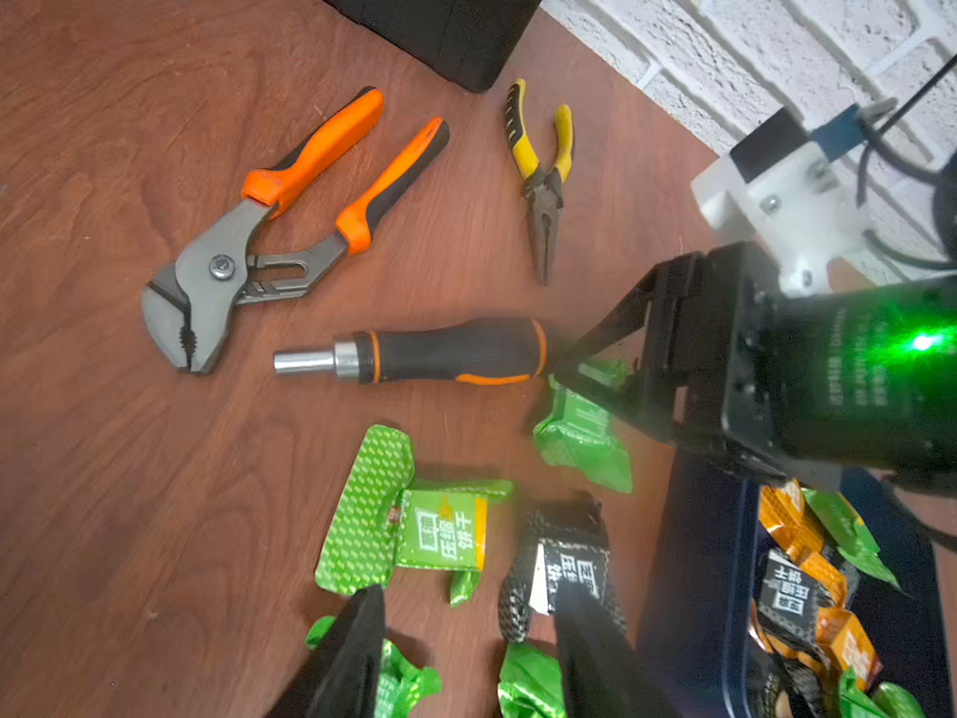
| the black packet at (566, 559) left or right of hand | Right |
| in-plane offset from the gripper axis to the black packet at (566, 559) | 0.044 meters to the right, 0.073 meters down |
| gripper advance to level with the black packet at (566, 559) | 0.070 meters |
